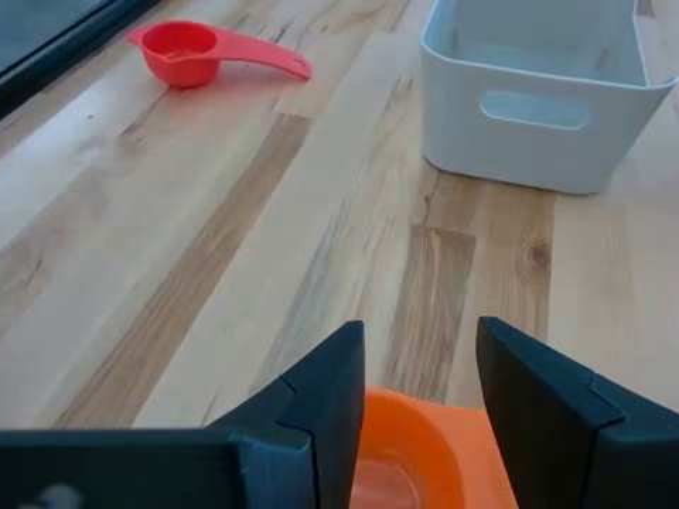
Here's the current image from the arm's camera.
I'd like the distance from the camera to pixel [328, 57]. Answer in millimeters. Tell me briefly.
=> In this image, the depth of pixel [328, 57] is roughly 421mm.
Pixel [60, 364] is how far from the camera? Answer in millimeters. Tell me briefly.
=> From the viewpoint of this photo, pixel [60, 364] is 236mm away.
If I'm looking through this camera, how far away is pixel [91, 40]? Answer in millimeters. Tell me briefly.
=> Pixel [91, 40] sits 450mm from the camera.
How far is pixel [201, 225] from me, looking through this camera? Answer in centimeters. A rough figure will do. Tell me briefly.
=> Pixel [201, 225] appears at a camera distance of 29cm.
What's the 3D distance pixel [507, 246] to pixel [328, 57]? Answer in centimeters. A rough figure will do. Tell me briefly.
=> The vector from pixel [507, 246] to pixel [328, 57] has a length of 26cm.
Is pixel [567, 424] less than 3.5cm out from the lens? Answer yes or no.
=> No
